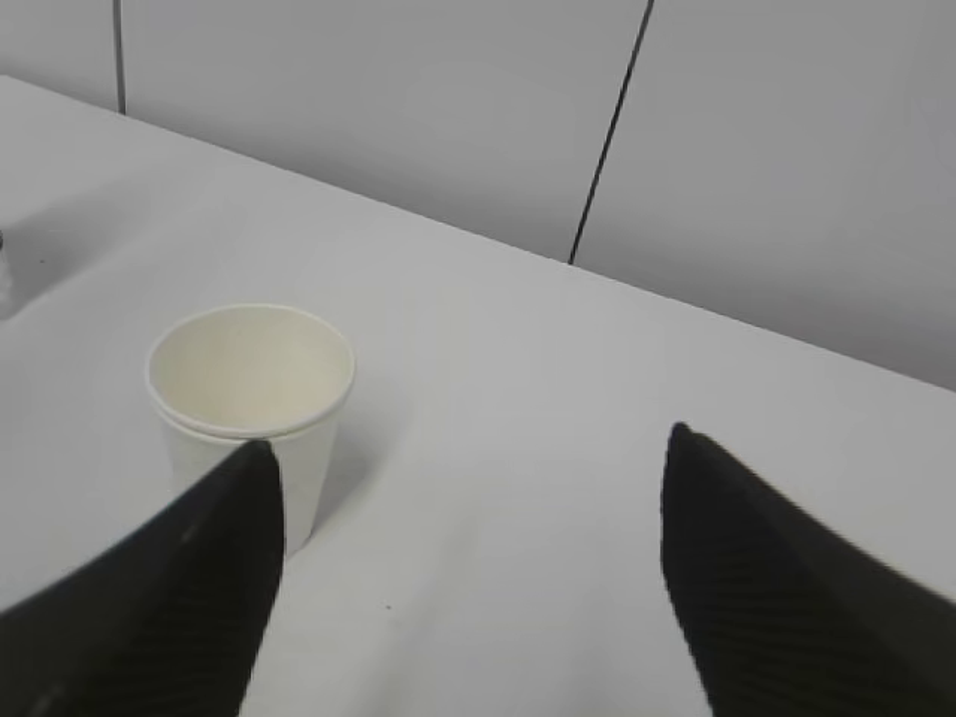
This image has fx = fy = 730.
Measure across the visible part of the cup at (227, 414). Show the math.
Real size ≈ 6.8 cm
Edge pixels: (148, 392), (335, 444)
Size in pixels = √((335 − 148)² + (444 − 392)²) = 194 px
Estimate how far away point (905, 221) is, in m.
0.525
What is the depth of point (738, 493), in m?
0.096
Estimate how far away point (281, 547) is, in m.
0.118
